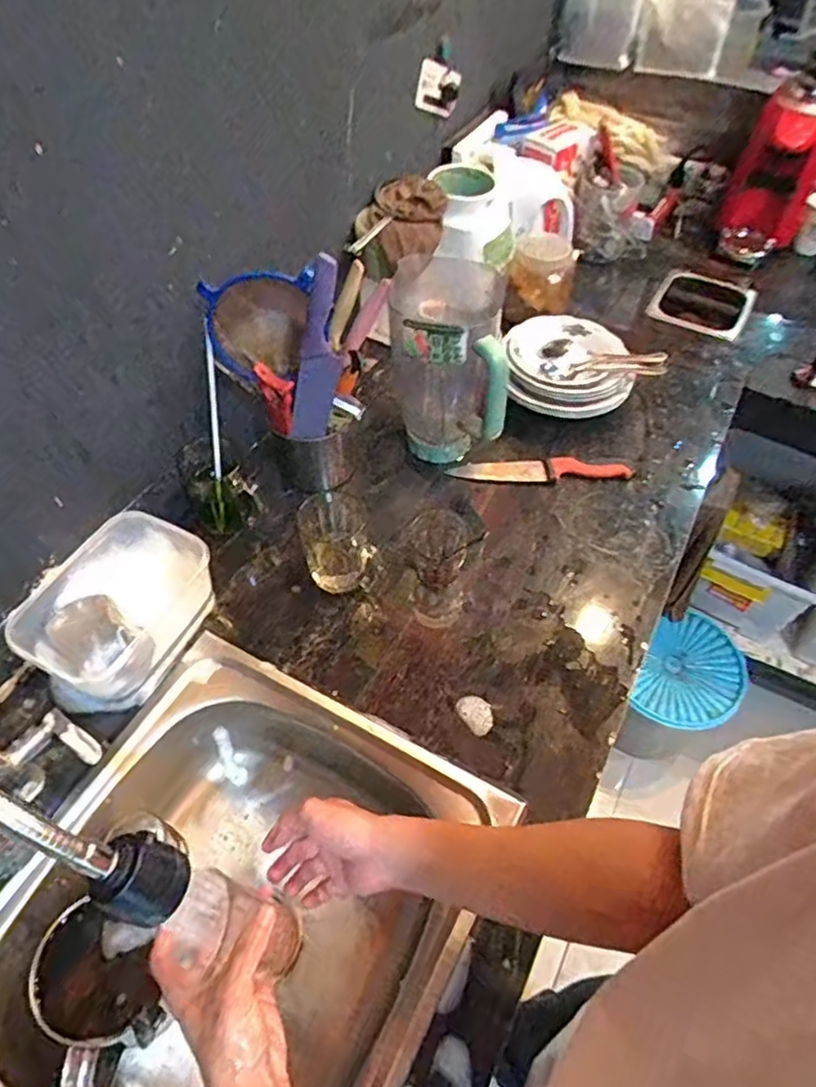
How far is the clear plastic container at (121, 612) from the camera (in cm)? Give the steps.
Edge pixels: (50, 692), (205, 543)
Physical size across the line of sight ≈ 24.1 cm
Size in pixels = sqrt((205 - 50)^2 + (692 - 543)^2) = 215 px
Focal length ≈ 650 px
Distance = focal length * physical size / size in pixels = 650 * 24.1 / 215 = 72.9 cm
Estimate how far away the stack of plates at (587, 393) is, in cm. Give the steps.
Edge pixels: (509, 378), (636, 378)
Physical size across the line of sight ≈ 19.1 cm
Size in pixels = 636 - 509 = 127 px
Distance = focal length * physical size / size in pixels = 650 * 19.1 / 127 = 97.8 cm
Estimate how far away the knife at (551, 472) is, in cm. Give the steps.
Edge pixels: (447, 474), (630, 467)
Physical size across the line of sight ≈ 26.0 cm
Size in pixels = sqrt((630 - 447)^2 + (474 - 467)^2) = 183 px
Distance = focal length * physical size / size in pixels = 650 * 26.0 / 183 = 92.3 cm
